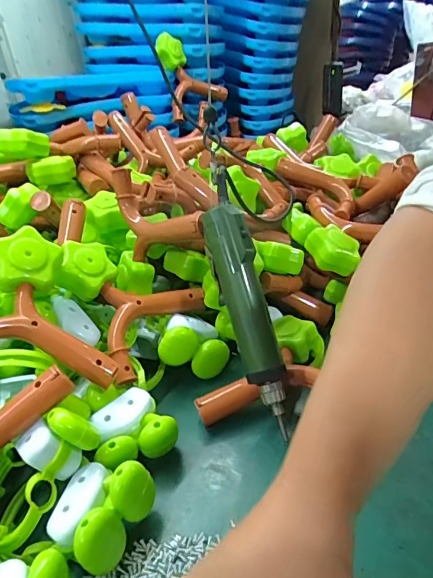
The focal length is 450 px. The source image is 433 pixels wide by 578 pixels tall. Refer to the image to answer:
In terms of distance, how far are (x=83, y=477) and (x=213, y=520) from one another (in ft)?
0.392

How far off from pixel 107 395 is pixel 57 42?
828 mm

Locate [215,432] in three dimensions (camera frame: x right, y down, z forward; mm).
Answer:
(-1, 154, 480)

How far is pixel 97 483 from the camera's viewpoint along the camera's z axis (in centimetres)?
38.4

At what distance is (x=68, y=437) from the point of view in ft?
1.240

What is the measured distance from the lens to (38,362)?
420mm

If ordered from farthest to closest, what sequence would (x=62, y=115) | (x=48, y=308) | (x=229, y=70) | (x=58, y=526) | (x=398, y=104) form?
1. (x=398, y=104)
2. (x=229, y=70)
3. (x=62, y=115)
4. (x=48, y=308)
5. (x=58, y=526)

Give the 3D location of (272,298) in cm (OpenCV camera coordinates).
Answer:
(7.6, 1.3, 60.3)

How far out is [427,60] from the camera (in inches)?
37.20

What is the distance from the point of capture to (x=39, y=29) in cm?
91.3

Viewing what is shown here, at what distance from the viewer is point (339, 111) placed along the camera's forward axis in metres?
1.225

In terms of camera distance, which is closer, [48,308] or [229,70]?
[48,308]

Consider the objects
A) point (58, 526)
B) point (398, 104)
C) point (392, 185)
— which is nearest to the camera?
point (58, 526)

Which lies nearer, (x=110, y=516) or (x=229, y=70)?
(x=110, y=516)

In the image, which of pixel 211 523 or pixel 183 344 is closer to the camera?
pixel 211 523

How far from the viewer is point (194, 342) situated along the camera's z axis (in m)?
0.523

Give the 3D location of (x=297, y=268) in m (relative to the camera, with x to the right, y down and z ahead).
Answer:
(0.104, -0.026, 0.574)

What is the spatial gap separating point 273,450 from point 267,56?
0.741 m

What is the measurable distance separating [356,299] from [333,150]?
0.735 metres

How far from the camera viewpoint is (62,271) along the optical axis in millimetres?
481

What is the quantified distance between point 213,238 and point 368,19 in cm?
102.3

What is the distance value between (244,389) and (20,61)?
2.752 feet

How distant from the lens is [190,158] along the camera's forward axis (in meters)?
0.775
